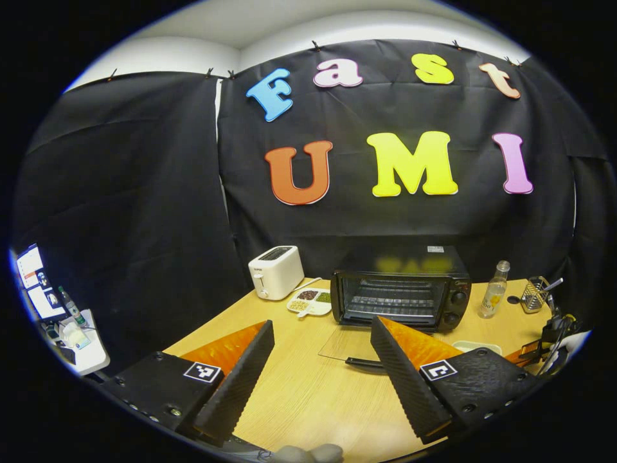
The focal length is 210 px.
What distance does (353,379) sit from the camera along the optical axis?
0.32m

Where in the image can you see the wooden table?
(313, 399)

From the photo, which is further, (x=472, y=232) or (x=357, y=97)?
(x=357, y=97)

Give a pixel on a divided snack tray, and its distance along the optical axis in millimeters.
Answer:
[310,301], 636 millimeters

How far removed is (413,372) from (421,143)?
2.752 feet

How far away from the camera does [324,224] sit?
2.798 feet

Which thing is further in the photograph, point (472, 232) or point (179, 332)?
point (179, 332)

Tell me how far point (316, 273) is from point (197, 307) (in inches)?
23.70

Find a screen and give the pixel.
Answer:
(36,283)

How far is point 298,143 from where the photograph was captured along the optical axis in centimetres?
82.3

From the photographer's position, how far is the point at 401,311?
1.509 feet

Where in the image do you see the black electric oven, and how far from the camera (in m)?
(400, 299), 0.508 m

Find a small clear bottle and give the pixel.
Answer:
(494, 290)

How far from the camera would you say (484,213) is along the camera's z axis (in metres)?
0.56

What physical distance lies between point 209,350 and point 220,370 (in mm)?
29

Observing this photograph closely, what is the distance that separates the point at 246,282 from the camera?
1.02m

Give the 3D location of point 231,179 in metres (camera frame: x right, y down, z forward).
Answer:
(-0.370, -0.280, 0.908)

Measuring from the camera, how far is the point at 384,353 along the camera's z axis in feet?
0.34

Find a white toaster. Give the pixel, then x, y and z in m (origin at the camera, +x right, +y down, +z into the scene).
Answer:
[276, 271], at (-0.108, 0.152, 0.669)

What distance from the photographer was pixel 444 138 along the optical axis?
23.41 inches

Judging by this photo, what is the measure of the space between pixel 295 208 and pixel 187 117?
739mm

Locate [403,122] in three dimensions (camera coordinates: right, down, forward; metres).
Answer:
(0.371, -0.504, 0.654)

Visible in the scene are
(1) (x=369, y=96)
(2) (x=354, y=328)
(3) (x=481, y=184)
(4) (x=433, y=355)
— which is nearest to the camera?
(4) (x=433, y=355)
